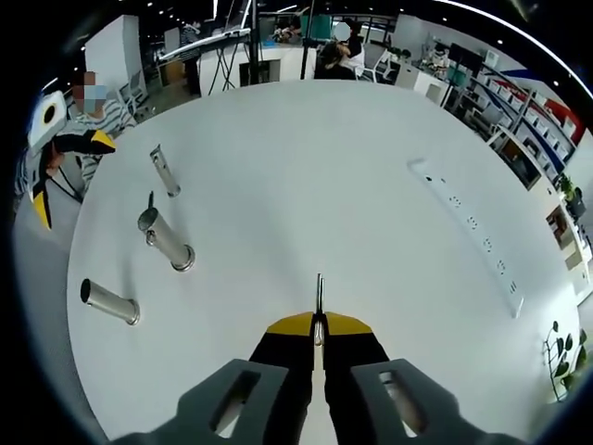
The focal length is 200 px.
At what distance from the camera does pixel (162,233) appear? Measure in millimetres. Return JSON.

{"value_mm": 110}

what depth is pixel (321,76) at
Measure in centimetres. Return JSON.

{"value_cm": 171.1}

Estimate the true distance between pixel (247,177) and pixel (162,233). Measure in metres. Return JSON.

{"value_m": 0.126}

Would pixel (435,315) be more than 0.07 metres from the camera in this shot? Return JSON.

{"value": true}

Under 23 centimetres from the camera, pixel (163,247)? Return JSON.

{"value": true}

